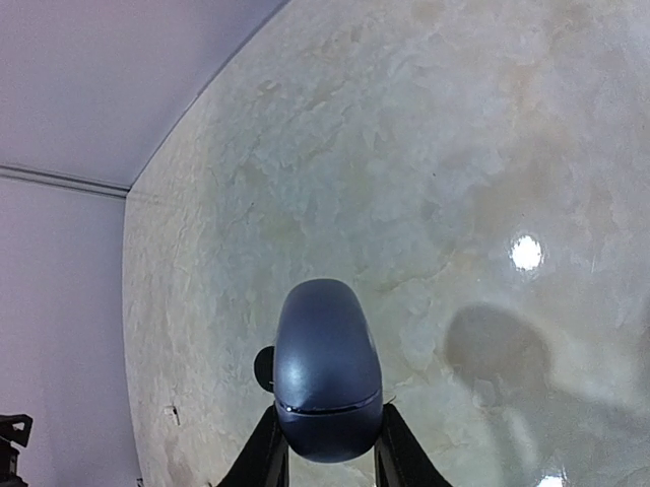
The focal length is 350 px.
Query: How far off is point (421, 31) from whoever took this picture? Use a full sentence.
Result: From the viewpoint of this photo, point (421, 31) is 21.9 cm away.
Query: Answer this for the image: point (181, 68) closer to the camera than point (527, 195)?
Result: No
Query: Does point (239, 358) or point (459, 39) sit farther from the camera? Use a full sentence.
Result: Seen from the camera, of point (239, 358) and point (459, 39) the further one is point (239, 358).
